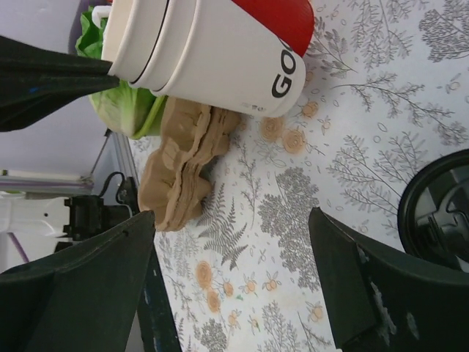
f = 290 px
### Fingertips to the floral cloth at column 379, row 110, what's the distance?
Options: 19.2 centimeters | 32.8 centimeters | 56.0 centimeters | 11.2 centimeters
19.2 centimeters

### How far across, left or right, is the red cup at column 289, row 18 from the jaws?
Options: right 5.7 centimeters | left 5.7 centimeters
right 5.7 centimeters

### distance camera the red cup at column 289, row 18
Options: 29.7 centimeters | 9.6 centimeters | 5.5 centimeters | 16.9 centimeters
29.7 centimeters

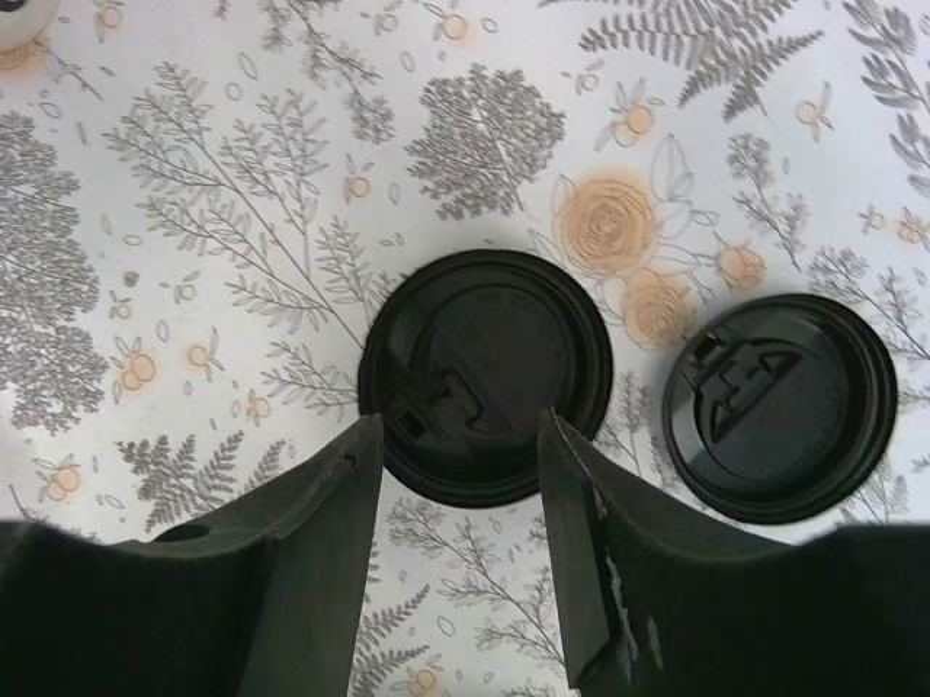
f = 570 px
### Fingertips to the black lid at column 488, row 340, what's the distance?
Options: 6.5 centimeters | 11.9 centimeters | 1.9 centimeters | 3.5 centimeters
6.5 centimeters

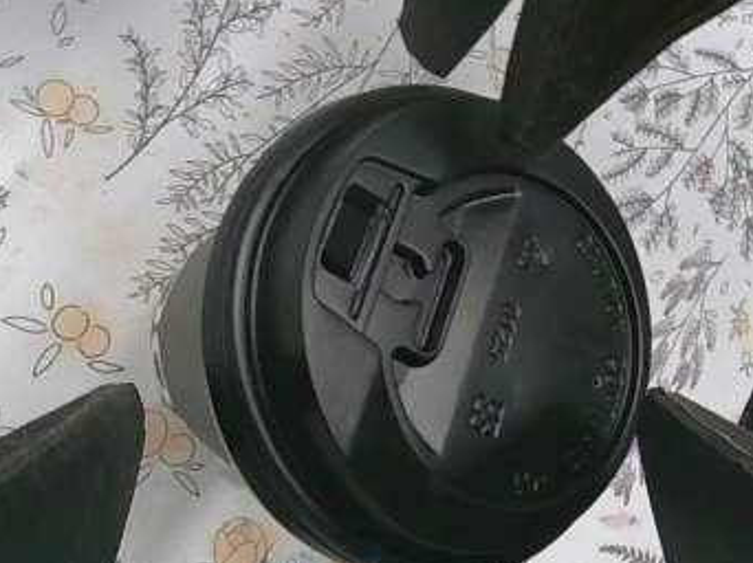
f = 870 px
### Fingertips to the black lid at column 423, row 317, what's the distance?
1.7 centimeters

